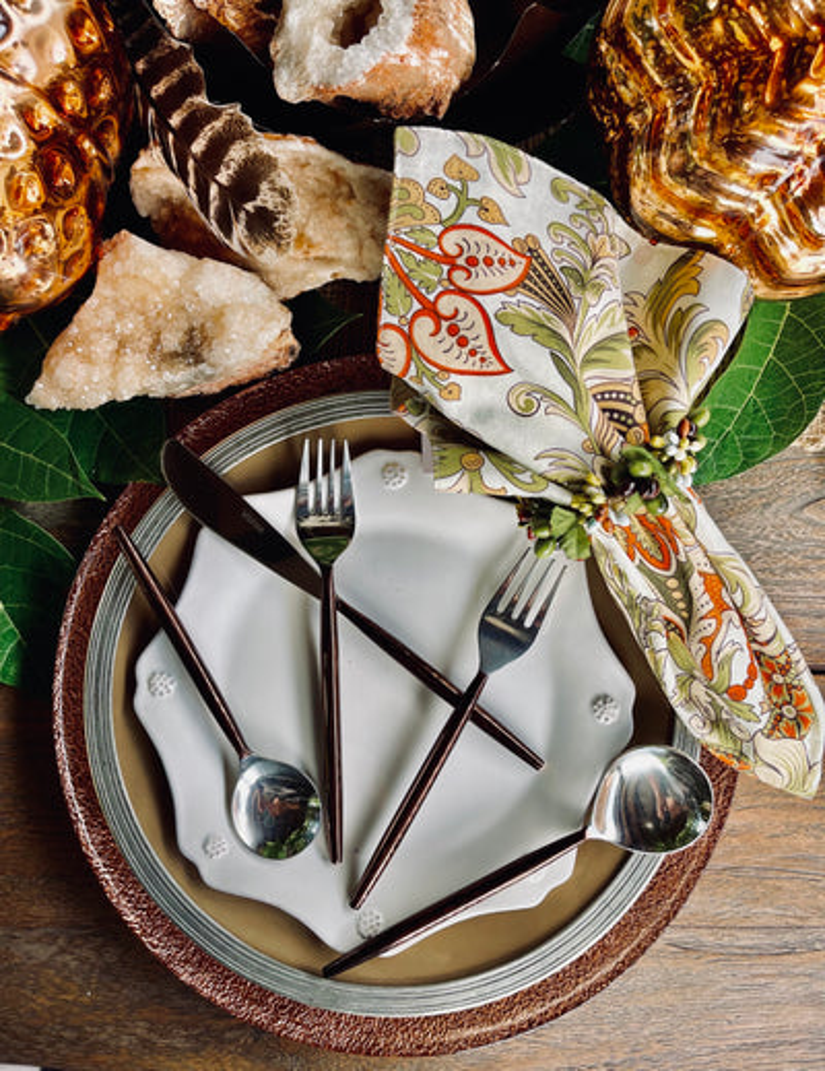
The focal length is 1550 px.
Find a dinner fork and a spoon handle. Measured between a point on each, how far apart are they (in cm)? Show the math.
Dinner fork: pixel (324, 547), depth ≈ 75.2 cm
Spoon handle: pixel (454, 904), depth ≈ 73.4 cm
Gap across the image ≈ 18.0 cm
Depth gap = 75.2 - 73.4 = 1.8 cm
Distance = √(gap across the image² + depth gap²) = √(18.0² + 1.8²) = 18.1 cm
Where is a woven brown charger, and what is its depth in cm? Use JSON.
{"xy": [265, 939], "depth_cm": 74.1}
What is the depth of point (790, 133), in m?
0.623
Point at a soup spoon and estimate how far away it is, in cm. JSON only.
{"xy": [617, 816], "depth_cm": 73.8}
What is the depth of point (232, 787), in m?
0.749
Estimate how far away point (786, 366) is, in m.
0.736
